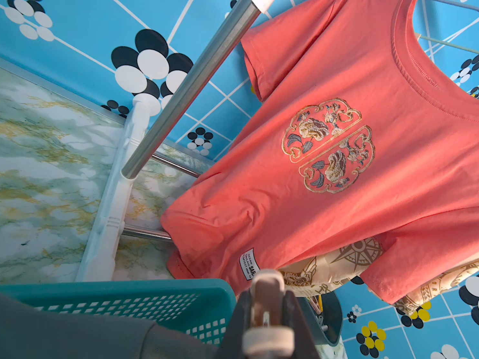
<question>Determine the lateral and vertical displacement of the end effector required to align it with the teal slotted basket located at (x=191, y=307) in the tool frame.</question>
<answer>The in-plane displacement from the gripper axis to the teal slotted basket located at (x=191, y=307) amounts to 0.113 metres left and 0.236 metres down.</answer>
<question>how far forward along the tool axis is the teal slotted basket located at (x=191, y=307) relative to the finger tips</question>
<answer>About 0.160 metres, forward only.</answer>
